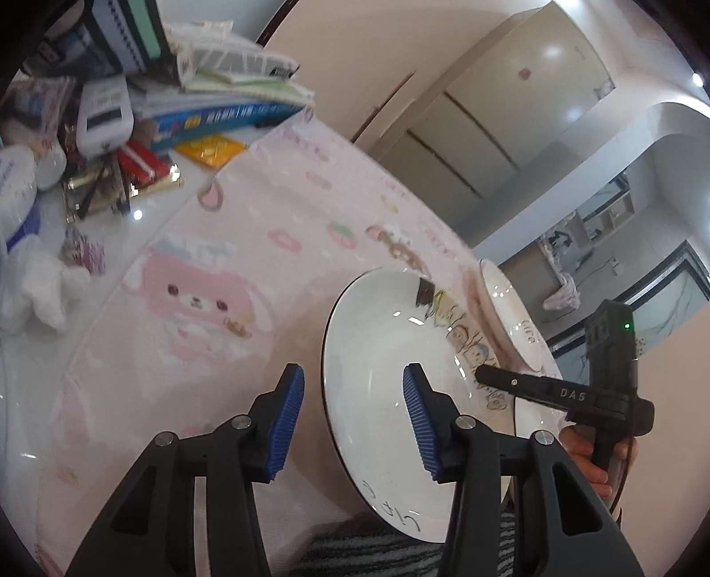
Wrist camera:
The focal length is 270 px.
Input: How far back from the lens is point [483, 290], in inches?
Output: Depth: 13.2 in.
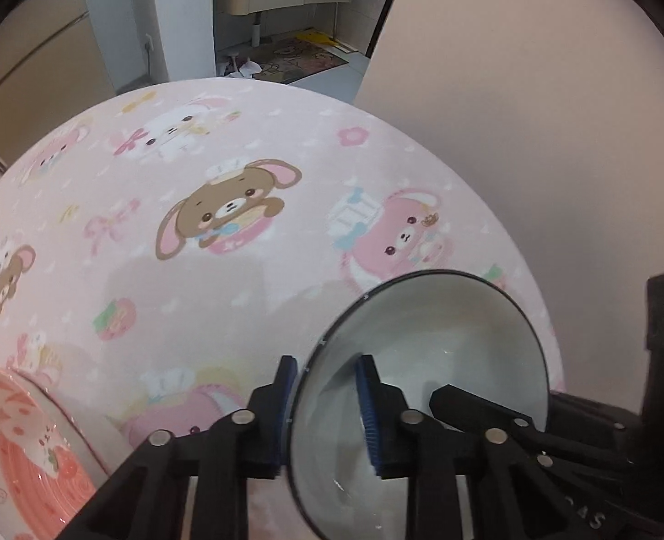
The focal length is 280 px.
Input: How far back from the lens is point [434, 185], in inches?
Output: Depth: 7.6 in.
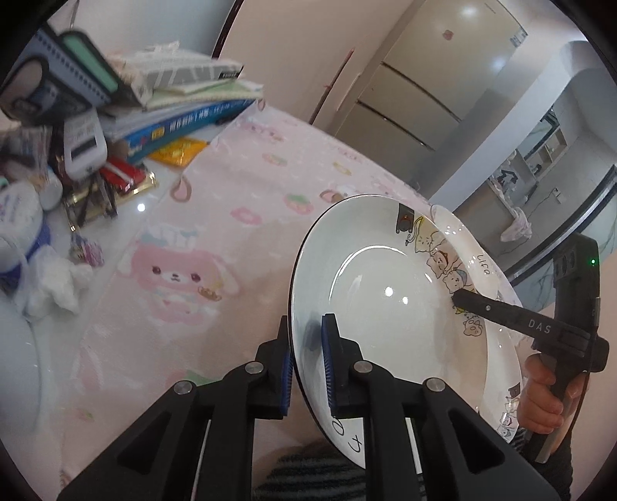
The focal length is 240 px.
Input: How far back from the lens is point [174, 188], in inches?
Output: Depth: 7.2 in.
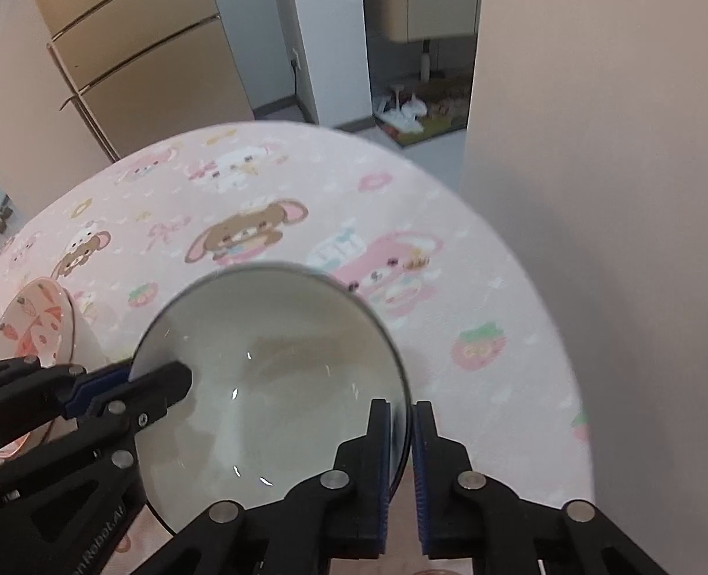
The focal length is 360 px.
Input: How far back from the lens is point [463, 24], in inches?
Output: Depth: 44.9 in.
